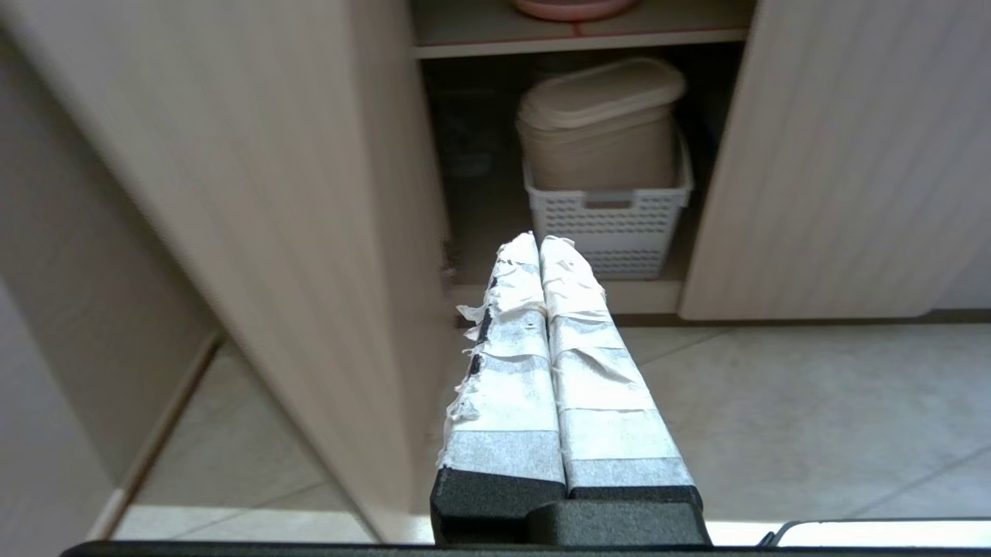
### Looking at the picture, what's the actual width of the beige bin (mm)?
Around 233 mm across.

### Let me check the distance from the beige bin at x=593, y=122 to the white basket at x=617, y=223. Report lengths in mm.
That's roughly 177 mm.

